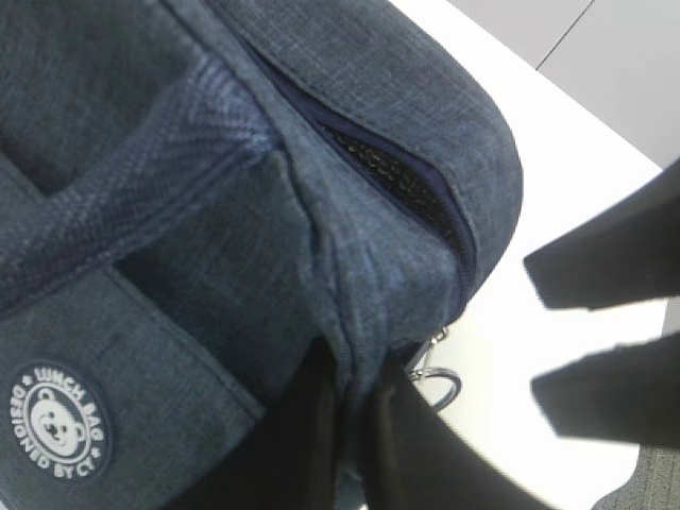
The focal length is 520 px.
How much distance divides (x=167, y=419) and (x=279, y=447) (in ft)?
0.23

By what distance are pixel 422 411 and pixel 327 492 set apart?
0.089 feet

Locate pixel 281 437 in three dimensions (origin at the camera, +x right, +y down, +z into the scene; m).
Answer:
(-0.009, 0.030, 0.079)

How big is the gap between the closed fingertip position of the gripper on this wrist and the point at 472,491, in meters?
0.06

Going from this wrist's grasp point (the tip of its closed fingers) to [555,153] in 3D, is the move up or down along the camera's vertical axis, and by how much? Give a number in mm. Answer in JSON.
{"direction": "up", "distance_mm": 117}

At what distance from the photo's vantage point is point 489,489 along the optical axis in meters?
0.07

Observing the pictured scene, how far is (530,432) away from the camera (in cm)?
31.1

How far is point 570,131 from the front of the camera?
21.78 inches

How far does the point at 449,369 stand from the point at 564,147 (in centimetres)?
31.8

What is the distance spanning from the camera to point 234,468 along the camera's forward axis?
0.07 meters

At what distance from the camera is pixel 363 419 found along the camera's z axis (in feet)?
0.30

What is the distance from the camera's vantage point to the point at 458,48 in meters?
0.56

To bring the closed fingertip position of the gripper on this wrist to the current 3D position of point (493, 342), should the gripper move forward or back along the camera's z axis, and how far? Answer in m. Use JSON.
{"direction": "forward", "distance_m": 0.219}

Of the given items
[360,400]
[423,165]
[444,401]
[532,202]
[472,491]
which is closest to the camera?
[472,491]

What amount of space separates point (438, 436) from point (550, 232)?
39.0 cm

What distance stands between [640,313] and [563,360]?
113 millimetres

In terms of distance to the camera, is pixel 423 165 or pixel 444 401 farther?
pixel 444 401

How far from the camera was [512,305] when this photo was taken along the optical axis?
36.5 cm

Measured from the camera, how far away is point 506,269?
0.39 meters

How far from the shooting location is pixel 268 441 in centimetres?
7.8

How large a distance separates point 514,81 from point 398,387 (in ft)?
1.77

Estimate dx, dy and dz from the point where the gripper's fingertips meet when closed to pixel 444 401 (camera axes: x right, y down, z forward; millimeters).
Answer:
(57, 57, 178)

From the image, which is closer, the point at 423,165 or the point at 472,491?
the point at 472,491

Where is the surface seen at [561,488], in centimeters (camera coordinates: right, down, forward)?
(12.5, 14.1, 29.8)

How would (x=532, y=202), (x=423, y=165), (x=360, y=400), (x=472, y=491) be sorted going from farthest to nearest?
(x=532, y=202) → (x=423, y=165) → (x=360, y=400) → (x=472, y=491)

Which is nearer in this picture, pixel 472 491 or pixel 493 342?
pixel 472 491

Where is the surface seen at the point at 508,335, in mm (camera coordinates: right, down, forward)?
(112, 65, 348)
